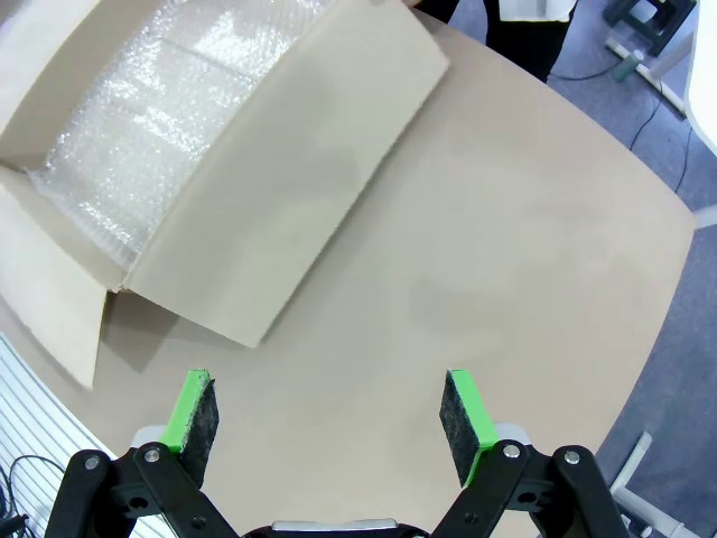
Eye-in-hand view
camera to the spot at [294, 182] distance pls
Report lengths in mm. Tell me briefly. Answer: The camera is separated from the spot at [294, 182] by 301mm.
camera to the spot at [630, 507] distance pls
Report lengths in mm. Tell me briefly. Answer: The camera is separated from the spot at [630, 507] by 950mm.
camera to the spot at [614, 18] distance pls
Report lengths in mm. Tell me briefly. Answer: The camera is separated from the spot at [614, 18] by 1228mm.
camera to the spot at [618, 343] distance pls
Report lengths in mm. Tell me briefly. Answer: The camera is separated from the spot at [618, 343] by 364mm.
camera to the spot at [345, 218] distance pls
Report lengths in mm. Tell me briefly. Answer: The camera is separated from the spot at [345, 218] by 374mm.
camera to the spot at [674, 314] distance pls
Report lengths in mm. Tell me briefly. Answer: The camera is separated from the spot at [674, 314] by 1182mm.
